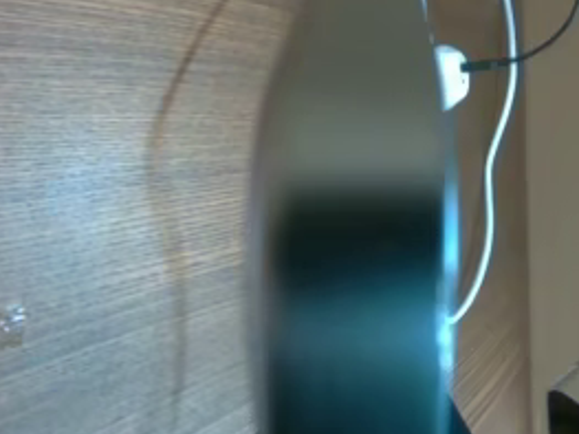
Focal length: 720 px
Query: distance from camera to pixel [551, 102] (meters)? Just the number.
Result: 0.856
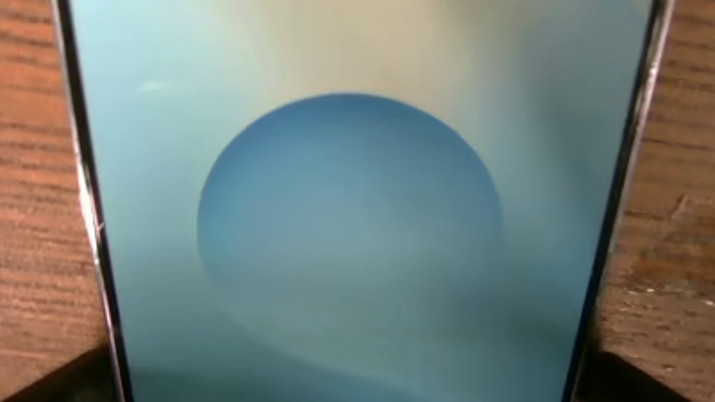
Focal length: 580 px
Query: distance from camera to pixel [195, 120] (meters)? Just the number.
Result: 0.074
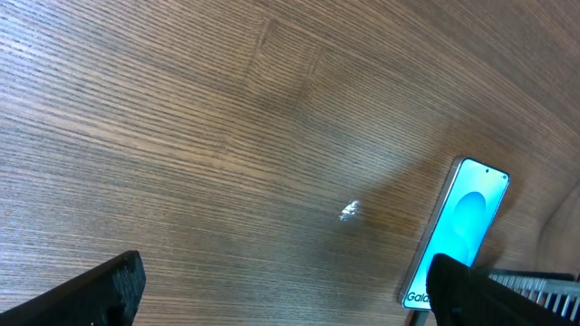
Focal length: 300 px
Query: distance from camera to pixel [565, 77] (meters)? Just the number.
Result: 0.282
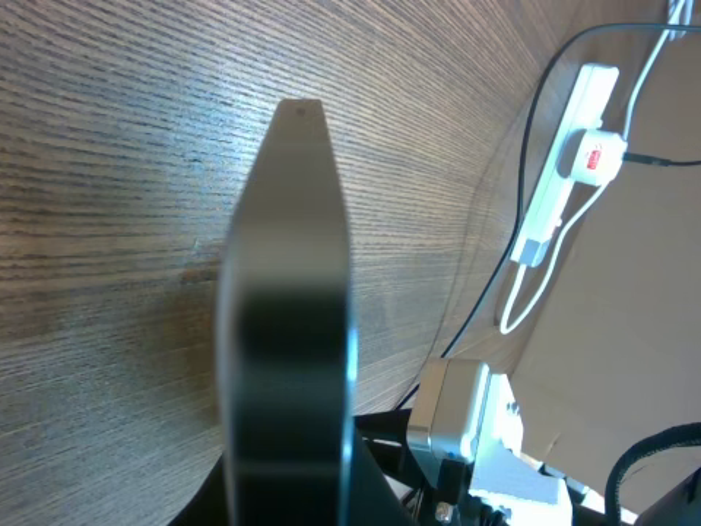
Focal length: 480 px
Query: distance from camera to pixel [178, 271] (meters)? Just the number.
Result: 0.159
